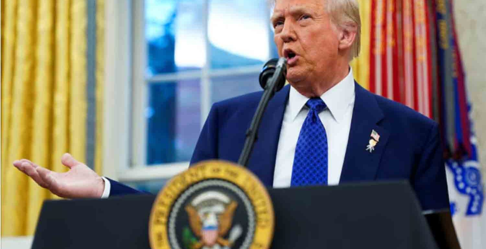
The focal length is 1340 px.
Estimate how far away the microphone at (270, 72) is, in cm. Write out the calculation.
Edges: (275, 58), (275, 92)
Real span across the line of sight ≈ 7.1 cm
Span in pixels = 92 - 58 = 34 px
Distance = focal length * real span / span in pixels = 1340 * 7.1 / 34 = 279.8 cm
